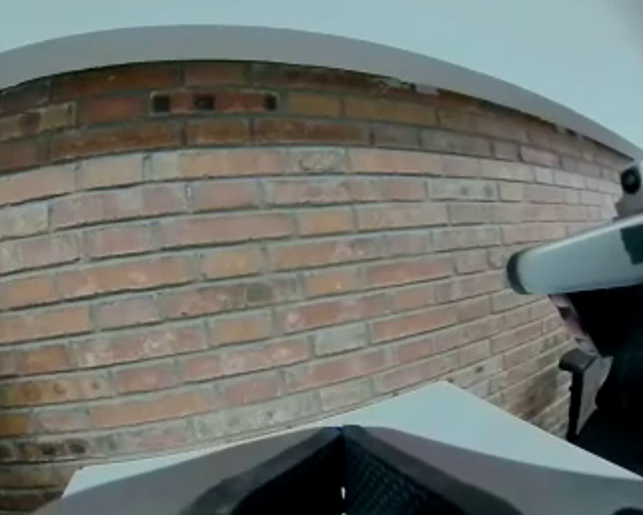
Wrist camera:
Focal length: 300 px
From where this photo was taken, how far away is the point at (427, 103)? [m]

About 0.632m.

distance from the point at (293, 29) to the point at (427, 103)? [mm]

About 365mm.

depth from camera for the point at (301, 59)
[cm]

About 48.1cm.

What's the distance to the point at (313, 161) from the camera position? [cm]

About 54.8cm.

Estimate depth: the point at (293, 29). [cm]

About 39.8cm.

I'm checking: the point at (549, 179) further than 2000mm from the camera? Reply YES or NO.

NO.

